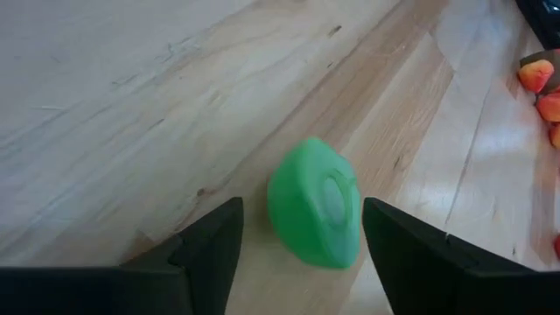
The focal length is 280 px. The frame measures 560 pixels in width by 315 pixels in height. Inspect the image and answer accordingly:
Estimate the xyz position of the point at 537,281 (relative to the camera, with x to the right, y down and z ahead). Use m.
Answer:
(0.038, 0.018, 0.042)

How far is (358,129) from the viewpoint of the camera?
16.2 cm

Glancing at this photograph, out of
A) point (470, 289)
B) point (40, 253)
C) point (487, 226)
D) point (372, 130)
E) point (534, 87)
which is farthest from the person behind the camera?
point (534, 87)

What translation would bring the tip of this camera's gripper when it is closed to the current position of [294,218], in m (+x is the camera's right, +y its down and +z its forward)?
(-0.006, 0.001, -0.011)

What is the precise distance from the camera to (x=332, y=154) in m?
0.11

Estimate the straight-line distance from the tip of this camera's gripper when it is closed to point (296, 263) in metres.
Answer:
0.03

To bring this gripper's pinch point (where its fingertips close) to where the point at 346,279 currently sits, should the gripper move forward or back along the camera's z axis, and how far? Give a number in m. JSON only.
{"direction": "forward", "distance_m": 0.021}

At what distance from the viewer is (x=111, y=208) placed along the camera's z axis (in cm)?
9.0

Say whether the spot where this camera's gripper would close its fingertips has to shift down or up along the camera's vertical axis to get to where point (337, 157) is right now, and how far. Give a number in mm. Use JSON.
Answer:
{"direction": "up", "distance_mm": 20}

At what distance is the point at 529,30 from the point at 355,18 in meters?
0.40

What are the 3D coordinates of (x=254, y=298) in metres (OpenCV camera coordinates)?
(-0.010, 0.052, 0.106)

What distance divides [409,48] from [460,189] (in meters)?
0.11

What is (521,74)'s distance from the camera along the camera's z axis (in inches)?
12.92

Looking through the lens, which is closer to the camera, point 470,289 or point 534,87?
point 470,289

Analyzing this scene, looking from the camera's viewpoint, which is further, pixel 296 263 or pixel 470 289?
pixel 296 263

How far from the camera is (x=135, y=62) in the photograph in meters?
0.11

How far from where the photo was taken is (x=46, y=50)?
9.2 cm

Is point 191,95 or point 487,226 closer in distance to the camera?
point 191,95

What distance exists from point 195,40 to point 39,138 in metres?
0.07

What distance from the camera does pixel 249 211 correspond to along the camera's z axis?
0.376 ft

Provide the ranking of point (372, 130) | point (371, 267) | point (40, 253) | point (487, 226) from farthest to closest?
point (487, 226) > point (372, 130) > point (371, 267) > point (40, 253)

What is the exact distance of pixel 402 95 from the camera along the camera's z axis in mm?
195

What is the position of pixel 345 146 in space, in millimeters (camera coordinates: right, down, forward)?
(34, -7, 153)

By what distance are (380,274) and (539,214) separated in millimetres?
271

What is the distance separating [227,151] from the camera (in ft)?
0.38

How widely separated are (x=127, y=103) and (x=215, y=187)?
4.4 centimetres

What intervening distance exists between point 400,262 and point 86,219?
94 mm
